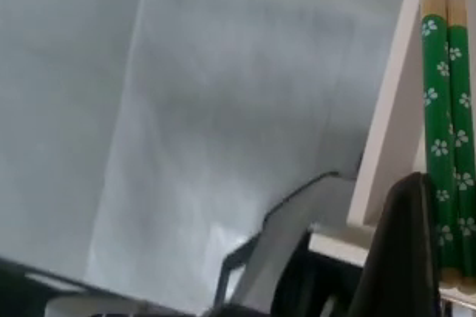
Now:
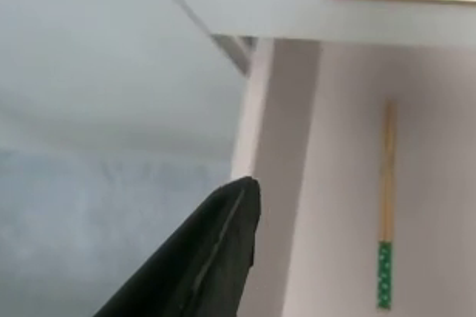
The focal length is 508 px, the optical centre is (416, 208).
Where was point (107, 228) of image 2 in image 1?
[268, 64]
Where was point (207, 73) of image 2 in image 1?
out of view
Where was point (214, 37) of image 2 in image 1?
out of view
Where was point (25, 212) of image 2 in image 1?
[205, 44]
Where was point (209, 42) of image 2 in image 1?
out of view
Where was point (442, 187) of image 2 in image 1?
out of view
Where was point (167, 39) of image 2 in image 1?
out of view
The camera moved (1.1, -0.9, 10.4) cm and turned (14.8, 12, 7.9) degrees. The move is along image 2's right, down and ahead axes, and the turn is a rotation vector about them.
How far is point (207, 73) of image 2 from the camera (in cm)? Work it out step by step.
Same point in image 1: out of view, so can't triangulate
Estimated depth ≈ 45.3 cm
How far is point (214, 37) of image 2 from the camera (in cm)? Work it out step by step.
Same point in image 1: out of view, so can't triangulate
Estimated depth ≈ 39.2 cm
